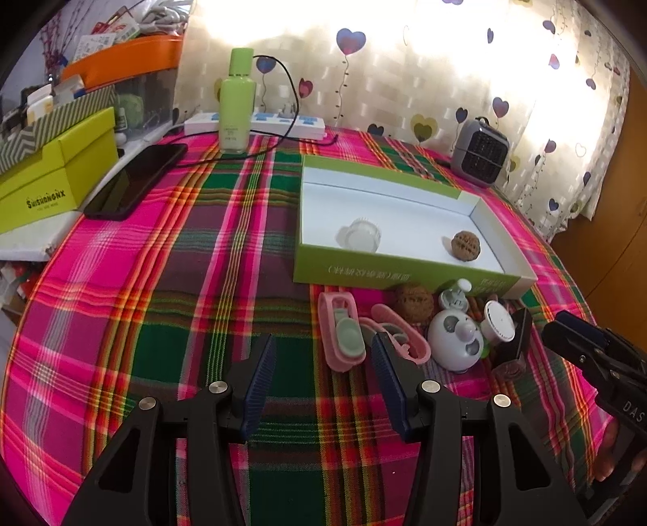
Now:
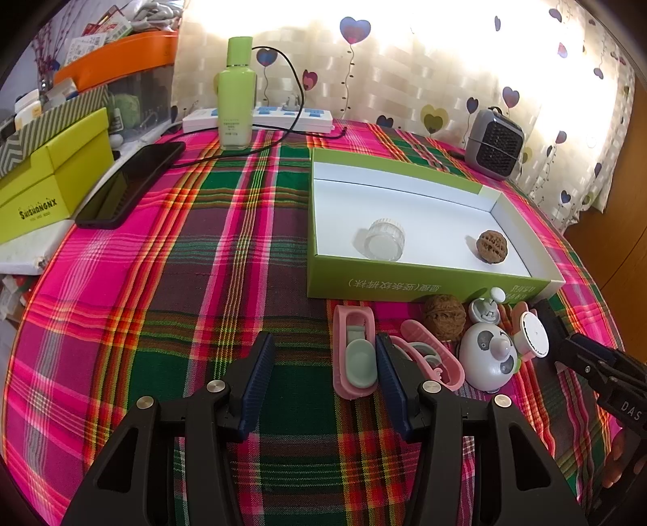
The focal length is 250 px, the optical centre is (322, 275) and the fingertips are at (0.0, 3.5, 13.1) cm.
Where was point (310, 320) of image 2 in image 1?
[295, 300]
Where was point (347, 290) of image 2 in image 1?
[327, 276]
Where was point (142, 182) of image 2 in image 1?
[148, 180]
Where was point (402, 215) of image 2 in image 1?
[383, 216]
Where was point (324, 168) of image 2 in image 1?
[313, 173]
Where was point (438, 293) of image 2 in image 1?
[408, 281]
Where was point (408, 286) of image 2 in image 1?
[380, 274]
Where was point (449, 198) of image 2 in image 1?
[429, 202]
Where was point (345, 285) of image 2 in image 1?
[325, 271]
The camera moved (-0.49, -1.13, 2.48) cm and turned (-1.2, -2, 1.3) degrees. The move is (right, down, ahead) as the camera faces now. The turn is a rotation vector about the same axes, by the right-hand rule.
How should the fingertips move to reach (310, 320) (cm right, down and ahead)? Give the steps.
Match in image 1: (295, 300)
Lens distortion: small
Corrected for the turn = (295, 300) rotated by (1.2, 2, -1.3) degrees = (304, 295)
Shift in y = 295 - 320 = -25 px
Pixels from centre = 295 - 275 = 20 px
Depth = (focal length × move down - pixels from centre × move ahead) / shift = (250 × (-1.13) - 20 × 2.48) / (-25) = (-282.5 - 49.6) / (-25) = -332.1 / (-25) = 13.3 cm
Right of the camera = (x - centre x) × depth / focal length = (310 - 322) × 13.3 / 250 = -0.6 cm
Down from the camera = (y - centre y) × depth / focal length = (320 - 275) × 13.3 / 250 = 2.4 cm
From the fingertips = (right, down, depth) - fingertips = (-0.6, 2.4, 13.3) - (0.0, 3.5, 13.1) = (-0.6, -1.1, 0.2) cm
If I closed now, would that point be between the fingertips? maybe
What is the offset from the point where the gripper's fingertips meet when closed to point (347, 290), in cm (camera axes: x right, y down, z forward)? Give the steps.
Match in image 1: (327, 276)
Lens distortion: small
Corrected for the turn = (327, 276) rotated by (1.2, 2, -1.3) degrees = (336, 271)
Shift in y = 271 - 290 = -19 px
Pixels from centre = 271 - 275 = -4 px
Depth = (focal length × move down - pixels from centre × move ahead) / shift = (250 × (-1.13) - (-4) × 2.48) / (-19) = (-282.5 - (-9.92)) / (-19) = -272.58 / (-19) = 14.3 cm
Right of the camera = (x - centre x) × depth / focal length = (347 - 322) × 14.3 / 250 = 1.4 cm
Down from the camera = (y - centre y) × depth / focal length = (290 - 275) × 14.3 / 250 = 0.9 cm
From the fingertips = (right, down, depth) - fingertips = (1.4, 0.9, 14.3) - (0.0, 3.5, 13.1) = (1.4, -2.6, 1.2) cm
If I closed now, would that point be between the fingertips? no
